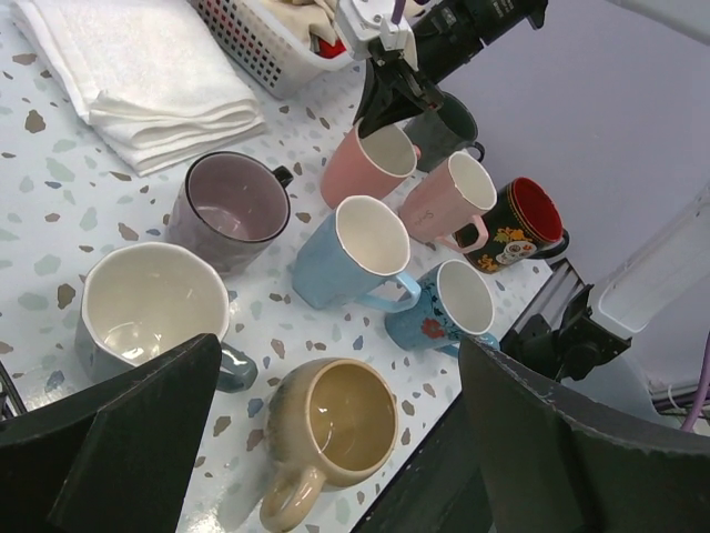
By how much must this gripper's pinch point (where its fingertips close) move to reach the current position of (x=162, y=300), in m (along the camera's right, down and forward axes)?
(-0.126, -0.004, 0.141)

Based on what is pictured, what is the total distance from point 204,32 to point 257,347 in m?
0.356

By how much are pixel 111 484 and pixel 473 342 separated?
9.9cm

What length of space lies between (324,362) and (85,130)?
1.007 ft

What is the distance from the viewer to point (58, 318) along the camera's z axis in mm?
321

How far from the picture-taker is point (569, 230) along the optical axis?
79.2 centimetres

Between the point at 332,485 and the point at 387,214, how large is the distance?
0.782 ft

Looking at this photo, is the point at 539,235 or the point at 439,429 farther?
the point at 539,235

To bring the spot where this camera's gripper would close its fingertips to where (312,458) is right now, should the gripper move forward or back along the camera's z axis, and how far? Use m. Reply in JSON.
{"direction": "forward", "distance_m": 0.153}

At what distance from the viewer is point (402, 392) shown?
0.474 m

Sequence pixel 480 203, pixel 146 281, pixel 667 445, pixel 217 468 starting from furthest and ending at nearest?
pixel 480 203
pixel 217 468
pixel 146 281
pixel 667 445

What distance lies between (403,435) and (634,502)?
1.377 feet

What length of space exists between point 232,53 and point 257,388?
401mm

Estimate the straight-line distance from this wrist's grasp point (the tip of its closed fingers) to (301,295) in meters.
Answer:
0.304

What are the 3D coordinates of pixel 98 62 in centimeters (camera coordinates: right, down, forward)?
(-24.6, -19.3, 39.9)

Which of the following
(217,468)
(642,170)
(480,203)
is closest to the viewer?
(217,468)

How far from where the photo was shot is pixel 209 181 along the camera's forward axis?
381 mm

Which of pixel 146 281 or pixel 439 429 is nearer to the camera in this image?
pixel 146 281

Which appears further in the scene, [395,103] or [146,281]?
[395,103]

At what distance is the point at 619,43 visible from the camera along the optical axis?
0.642 m

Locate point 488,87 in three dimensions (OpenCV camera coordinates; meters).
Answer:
(0.230, -0.333, 0.783)

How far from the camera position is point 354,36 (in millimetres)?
325

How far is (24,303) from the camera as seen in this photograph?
0.314 meters

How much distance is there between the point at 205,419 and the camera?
0.132 meters

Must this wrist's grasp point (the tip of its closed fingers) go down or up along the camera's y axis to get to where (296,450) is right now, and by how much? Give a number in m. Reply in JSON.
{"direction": "down", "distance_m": 0.104}

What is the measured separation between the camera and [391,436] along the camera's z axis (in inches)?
13.33

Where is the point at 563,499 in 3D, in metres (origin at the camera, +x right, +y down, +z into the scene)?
(0.035, 0.040, 0.075)
